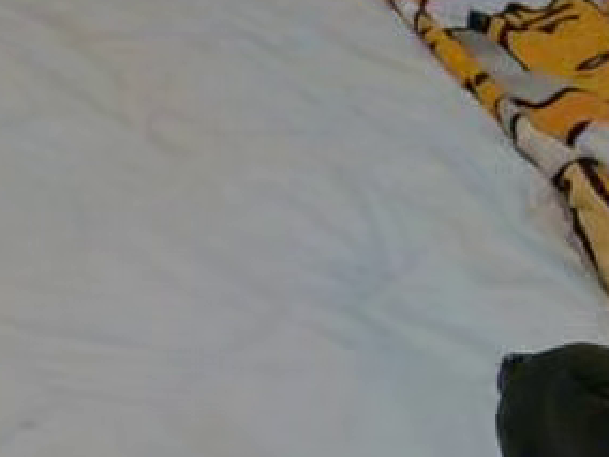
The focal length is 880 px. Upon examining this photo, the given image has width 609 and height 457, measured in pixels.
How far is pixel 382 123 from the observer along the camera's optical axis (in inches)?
20.82

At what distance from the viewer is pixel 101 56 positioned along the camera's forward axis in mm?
552

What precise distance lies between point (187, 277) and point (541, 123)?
0.800 feet

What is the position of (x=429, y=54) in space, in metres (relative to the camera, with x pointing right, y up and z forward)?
(0.080, 0.113, 0.615)

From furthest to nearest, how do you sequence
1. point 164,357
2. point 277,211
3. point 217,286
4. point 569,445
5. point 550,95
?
point 550,95 → point 277,211 → point 217,286 → point 164,357 → point 569,445

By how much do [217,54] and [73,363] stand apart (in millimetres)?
294

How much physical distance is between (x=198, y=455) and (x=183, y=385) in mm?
34

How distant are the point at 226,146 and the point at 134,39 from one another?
0.142 meters

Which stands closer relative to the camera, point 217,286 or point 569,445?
point 569,445

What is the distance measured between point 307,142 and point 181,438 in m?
0.226

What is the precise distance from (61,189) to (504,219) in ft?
0.734

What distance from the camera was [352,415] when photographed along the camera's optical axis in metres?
0.340

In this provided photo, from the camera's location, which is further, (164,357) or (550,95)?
(550,95)

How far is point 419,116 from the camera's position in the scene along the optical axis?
54.2cm

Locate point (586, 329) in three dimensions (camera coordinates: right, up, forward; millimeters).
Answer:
(121, -46, 403)

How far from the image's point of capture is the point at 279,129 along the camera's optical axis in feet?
1.660

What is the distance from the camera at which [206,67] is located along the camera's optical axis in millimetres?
557

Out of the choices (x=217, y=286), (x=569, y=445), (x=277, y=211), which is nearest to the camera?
(x=569, y=445)

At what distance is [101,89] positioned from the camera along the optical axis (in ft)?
1.701

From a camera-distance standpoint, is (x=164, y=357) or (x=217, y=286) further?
(x=217, y=286)

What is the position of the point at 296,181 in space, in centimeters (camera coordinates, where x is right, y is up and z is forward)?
(-0.5, 2.3, 46.5)

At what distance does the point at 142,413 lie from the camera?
0.320 m

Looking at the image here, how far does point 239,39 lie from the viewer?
1.959ft
